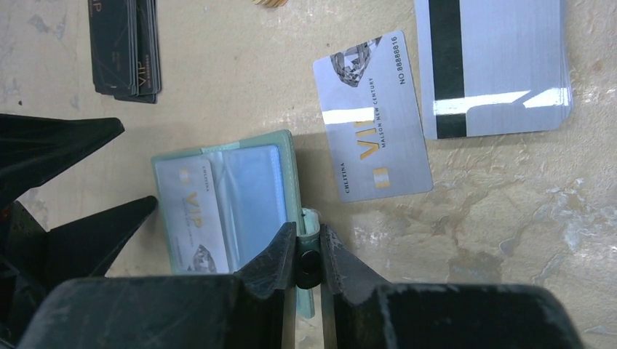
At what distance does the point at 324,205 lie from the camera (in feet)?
0.65

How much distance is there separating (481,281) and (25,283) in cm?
27.4

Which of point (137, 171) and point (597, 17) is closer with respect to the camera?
point (597, 17)

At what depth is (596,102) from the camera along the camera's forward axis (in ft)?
0.43

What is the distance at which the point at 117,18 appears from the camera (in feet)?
0.81

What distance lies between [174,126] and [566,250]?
26.0 cm

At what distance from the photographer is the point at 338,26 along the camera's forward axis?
177 mm

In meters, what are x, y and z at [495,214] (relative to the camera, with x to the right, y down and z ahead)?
(0.089, 0.017, 0.154)

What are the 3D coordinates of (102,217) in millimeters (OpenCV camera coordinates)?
(-172, 31, 254)

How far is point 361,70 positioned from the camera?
0.17m

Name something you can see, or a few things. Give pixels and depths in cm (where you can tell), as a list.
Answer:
- holder (255, 193)
- loose silver VIP card (371, 119): 17.5 cm

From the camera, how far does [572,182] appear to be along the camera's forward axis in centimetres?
13.8

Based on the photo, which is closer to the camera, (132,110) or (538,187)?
(538,187)

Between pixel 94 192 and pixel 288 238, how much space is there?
0.954ft

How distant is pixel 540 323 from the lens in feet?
0.10

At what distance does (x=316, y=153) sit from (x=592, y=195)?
0.444 ft

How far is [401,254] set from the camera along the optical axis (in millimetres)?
178

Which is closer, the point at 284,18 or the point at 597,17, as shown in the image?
the point at 597,17
